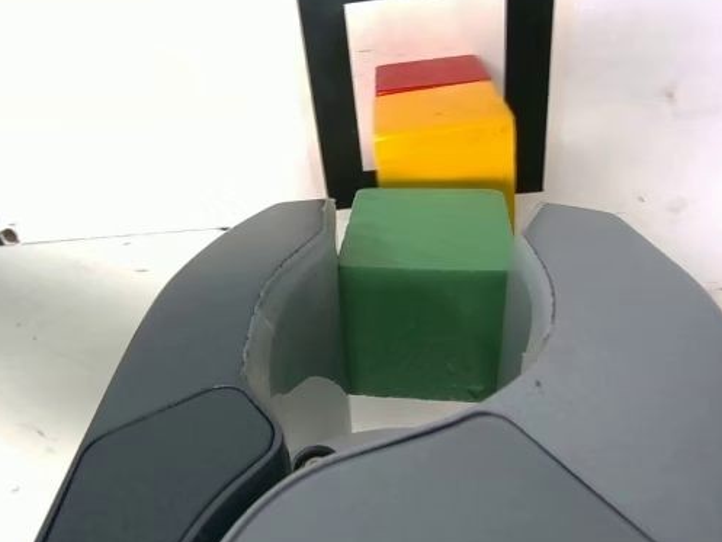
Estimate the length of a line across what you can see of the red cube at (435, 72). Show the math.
Physical size ≈ 4.1 cm
Edges: (375, 81), (484, 65)
Size in the image = √((484 − 375)² + (81 − 65)²) = 110 px
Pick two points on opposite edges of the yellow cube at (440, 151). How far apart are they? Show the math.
Physical size ≈ 4.0 cm
Edges: (374, 151), (514, 151)
Size in the image = 514 − 374 = 140 px
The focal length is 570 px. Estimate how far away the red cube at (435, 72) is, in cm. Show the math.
Depth = focal length × physical size ÷ size in the image = 570 × 4.1 ÷ 110 = 21.2 cm
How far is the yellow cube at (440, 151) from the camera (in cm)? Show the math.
Depth = focal length × physical size ÷ size in the image = 570 × 4.0 ÷ 140 = 16.3 cm
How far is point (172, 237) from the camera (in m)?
0.281
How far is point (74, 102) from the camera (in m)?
0.247
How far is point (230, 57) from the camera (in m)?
0.233
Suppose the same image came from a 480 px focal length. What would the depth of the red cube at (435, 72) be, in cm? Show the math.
Depth = focal length × physical size ÷ size in the image = 480 × 4.1 ÷ 110 = 17.9 cm
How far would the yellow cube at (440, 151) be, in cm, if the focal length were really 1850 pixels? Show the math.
Depth = focal length × physical size ÷ size in the image = 1850 × 4.0 ÷ 140 = 52.9 cm
